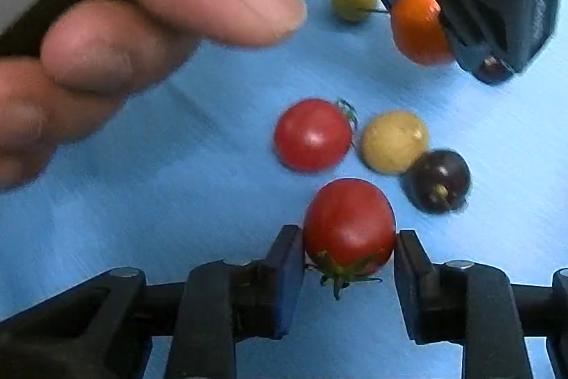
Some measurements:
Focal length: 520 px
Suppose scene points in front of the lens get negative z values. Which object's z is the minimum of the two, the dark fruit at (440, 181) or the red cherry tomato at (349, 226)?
the dark fruit
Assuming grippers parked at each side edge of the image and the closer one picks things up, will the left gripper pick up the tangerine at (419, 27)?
no
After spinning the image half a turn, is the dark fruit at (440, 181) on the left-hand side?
yes
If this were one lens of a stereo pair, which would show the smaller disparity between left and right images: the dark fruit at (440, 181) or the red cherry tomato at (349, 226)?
the dark fruit
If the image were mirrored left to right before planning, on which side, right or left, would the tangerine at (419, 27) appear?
left
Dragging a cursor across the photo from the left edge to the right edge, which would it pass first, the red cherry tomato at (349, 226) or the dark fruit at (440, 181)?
the red cherry tomato
